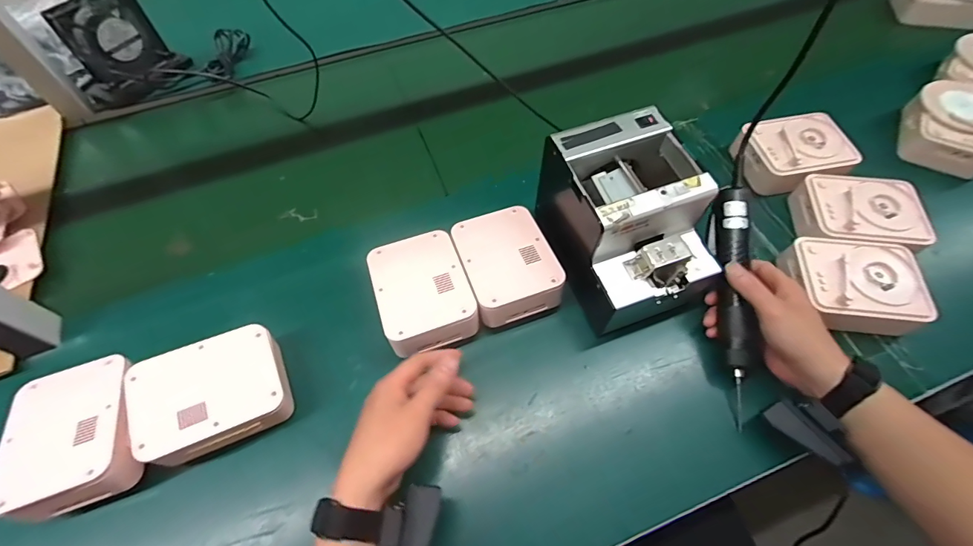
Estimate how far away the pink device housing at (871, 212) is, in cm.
53.0
